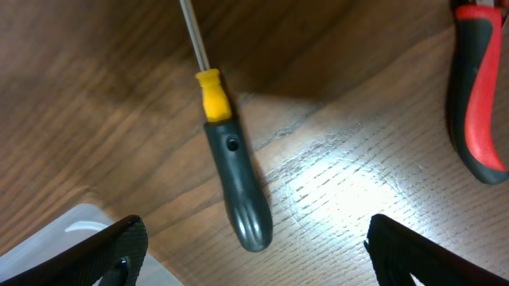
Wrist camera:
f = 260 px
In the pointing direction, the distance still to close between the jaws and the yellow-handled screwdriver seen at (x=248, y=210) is 0.03 metres.
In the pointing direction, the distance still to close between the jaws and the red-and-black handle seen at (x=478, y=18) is 0.04 metres.
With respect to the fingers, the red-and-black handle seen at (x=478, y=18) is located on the right.
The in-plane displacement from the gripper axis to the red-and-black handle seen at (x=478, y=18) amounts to 0.09 metres to the right and 0.07 metres up.
